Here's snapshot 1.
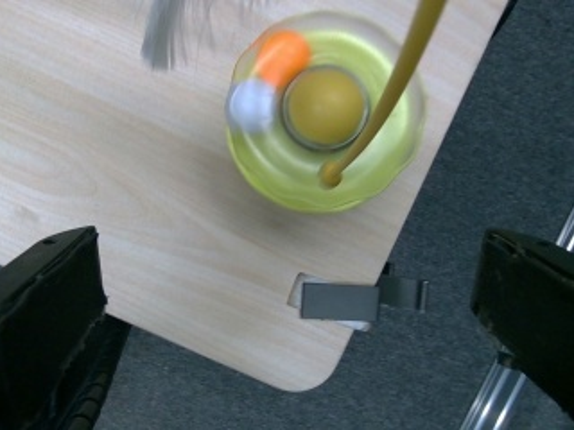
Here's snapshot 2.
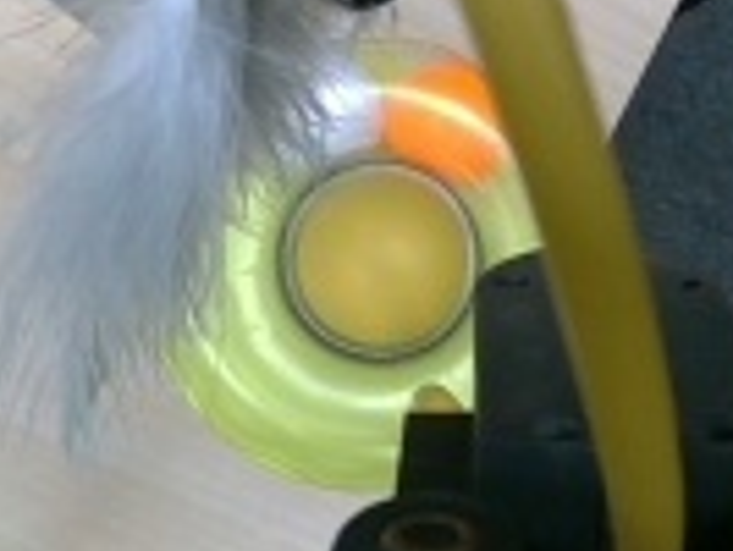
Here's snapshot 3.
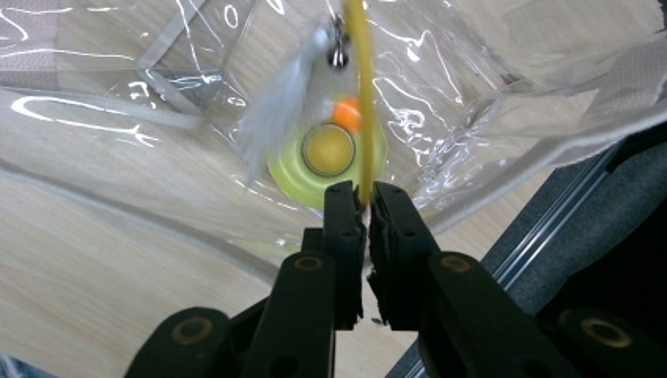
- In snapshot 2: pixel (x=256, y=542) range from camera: 42.9 centimeters
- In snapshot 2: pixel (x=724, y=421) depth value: 8.2 centimeters
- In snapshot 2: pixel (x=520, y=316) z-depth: 10.8 centimeters
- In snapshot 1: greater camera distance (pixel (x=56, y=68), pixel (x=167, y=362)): pixel (x=167, y=362)
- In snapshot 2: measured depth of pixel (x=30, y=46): 40.0 centimeters
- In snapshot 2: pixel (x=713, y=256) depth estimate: 110.9 centimeters
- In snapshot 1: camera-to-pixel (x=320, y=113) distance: 15.9 centimeters
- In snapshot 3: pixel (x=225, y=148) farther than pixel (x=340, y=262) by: 19.7 centimeters
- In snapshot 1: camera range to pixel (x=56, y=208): 20.6 centimeters
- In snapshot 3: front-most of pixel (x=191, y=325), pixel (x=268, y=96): pixel (x=191, y=325)
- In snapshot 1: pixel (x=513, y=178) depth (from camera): 93.0 centimeters
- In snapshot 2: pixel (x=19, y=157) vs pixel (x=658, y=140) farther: pixel (x=658, y=140)
